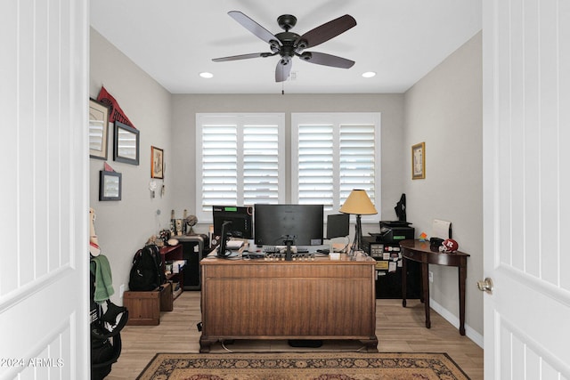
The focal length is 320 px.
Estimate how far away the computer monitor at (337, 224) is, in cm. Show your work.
Edges: (337, 213), (337, 237)
Physical size ≈ 24.1 cm
Size in the image = 237 - 213 = 24 px
Depth = focal length * physical size / size in the image = 320 * 24.1 / 24 = 321.3 cm
